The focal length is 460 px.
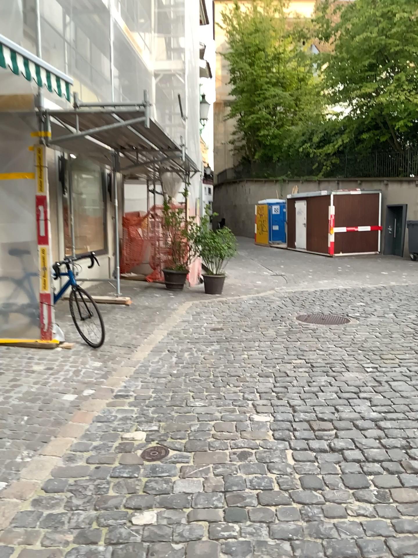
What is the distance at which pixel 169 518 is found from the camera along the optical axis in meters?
2.23

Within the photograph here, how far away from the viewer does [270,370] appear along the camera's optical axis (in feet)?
14.0

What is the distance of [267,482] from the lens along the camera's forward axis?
2514mm

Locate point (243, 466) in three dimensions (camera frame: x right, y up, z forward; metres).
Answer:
(0.20, -1.09, 2.67)

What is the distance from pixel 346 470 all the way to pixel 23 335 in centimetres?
362

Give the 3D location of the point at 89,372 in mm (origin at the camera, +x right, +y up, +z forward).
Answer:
(-1077, -851, 4148)

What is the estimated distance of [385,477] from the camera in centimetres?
253

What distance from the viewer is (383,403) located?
11.4 feet

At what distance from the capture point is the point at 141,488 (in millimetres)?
2465

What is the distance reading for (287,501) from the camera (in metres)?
2.34

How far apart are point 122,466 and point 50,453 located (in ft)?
1.58

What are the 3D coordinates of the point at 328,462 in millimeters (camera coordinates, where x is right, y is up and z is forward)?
(690, -1072, 2697)

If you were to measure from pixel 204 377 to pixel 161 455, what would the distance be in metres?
1.34

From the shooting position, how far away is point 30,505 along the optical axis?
7.66ft

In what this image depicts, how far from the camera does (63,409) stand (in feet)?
11.1
